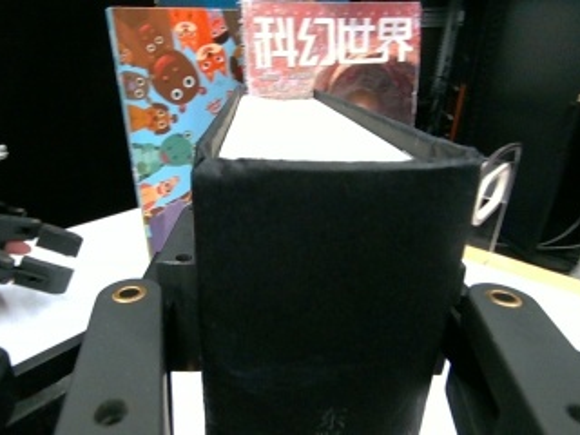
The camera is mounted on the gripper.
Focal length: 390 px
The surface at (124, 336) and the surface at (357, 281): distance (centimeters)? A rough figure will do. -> 4 cm
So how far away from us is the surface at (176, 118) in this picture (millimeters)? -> 353 mm
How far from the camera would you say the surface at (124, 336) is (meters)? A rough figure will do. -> 0.06 m
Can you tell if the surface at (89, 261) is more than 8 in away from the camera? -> Yes
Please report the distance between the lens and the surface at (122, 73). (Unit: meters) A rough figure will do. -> 0.32 m
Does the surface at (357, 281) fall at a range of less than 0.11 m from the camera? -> Yes
